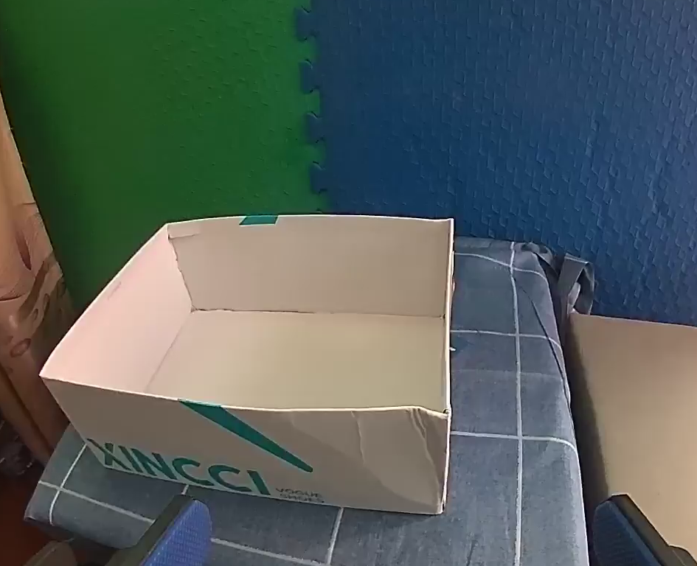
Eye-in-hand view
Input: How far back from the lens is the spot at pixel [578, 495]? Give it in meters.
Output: Close to 0.279 m.
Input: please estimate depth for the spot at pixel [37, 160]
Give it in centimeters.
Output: The spot at pixel [37, 160] sits about 66.5 cm away.
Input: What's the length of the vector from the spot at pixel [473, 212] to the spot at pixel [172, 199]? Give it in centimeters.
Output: About 45.6 cm apart.
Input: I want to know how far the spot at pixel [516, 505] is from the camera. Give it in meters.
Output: About 0.276 m from the camera.
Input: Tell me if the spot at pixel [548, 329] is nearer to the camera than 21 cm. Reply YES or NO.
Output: NO.
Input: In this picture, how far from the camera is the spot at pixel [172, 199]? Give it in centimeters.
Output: Around 68.0 cm.
